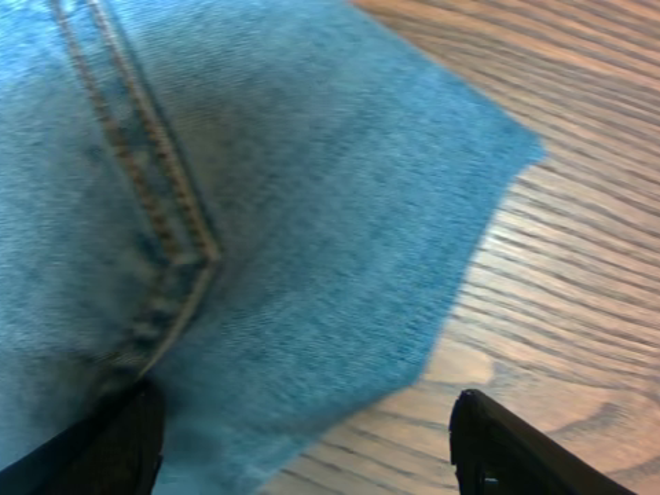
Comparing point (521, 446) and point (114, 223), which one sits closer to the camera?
point (521, 446)

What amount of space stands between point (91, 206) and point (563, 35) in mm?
146

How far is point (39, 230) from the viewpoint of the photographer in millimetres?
124

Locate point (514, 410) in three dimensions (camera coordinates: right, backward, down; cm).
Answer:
(5.6, -13.7, 4.9)

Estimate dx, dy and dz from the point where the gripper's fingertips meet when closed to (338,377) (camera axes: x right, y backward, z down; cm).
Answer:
(0.8, -3.8, 0.5)

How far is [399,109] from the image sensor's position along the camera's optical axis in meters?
0.130

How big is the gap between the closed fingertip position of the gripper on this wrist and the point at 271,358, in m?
0.038

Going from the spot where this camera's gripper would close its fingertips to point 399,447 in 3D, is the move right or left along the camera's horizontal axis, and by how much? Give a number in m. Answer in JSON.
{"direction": "right", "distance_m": 0.026}

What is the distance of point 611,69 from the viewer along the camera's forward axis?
0.134 meters

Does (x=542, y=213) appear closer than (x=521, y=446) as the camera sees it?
No

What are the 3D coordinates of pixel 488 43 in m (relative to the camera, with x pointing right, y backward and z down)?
(0.046, -0.133, -0.060)

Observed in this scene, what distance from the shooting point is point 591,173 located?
0.136m

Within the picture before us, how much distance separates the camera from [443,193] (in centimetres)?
13.2

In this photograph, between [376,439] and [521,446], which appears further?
[376,439]

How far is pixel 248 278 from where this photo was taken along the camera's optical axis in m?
0.129

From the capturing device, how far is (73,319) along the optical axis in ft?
0.414

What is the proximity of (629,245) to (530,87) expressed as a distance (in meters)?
0.056

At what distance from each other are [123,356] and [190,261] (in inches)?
1.36

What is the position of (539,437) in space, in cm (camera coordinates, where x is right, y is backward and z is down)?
(3.3, -7.1, 3.0)

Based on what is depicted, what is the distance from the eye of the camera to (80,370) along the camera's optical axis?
5.00 inches

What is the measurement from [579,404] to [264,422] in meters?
0.096

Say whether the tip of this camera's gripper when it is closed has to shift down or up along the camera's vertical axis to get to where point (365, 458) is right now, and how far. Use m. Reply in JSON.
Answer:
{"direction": "down", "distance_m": 0.030}

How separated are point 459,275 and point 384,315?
0.084ft

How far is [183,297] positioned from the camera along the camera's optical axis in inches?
5.02

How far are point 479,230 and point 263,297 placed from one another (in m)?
0.067
